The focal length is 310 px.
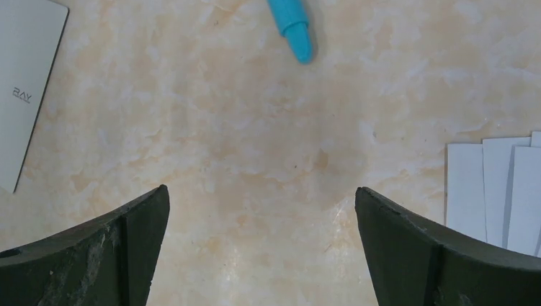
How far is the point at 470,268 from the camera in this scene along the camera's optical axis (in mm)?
66

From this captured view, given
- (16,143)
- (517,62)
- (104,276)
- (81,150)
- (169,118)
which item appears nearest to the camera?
(104,276)

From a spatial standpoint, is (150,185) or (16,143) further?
(16,143)

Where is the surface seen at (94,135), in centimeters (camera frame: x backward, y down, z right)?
(-43.5, -2.4, -24.8)

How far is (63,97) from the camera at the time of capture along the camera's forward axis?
0.46 metres

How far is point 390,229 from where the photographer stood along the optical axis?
10.8 centimetres

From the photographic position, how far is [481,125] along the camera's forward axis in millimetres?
269

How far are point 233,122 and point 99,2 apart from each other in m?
0.28

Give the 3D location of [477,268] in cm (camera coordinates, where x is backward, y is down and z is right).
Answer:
(-6.4, 2.4, 4.3)

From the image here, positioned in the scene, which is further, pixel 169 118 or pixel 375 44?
pixel 169 118

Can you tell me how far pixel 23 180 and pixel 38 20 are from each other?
0.25m

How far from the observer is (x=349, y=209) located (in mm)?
308

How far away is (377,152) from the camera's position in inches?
11.77

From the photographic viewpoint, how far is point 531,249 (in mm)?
252

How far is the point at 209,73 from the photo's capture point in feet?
1.21

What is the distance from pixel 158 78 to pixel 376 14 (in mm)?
267

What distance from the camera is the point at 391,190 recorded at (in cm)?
29.4

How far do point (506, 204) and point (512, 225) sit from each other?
0.057 ft

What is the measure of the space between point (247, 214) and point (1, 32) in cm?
52.2

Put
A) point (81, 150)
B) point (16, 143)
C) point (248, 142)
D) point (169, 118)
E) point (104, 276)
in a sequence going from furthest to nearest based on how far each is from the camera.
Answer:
point (16, 143), point (81, 150), point (169, 118), point (248, 142), point (104, 276)

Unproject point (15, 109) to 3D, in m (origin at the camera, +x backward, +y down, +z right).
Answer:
(-0.491, -0.069, -0.409)

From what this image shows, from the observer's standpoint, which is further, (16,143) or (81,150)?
(16,143)

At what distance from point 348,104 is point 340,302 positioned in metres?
0.20
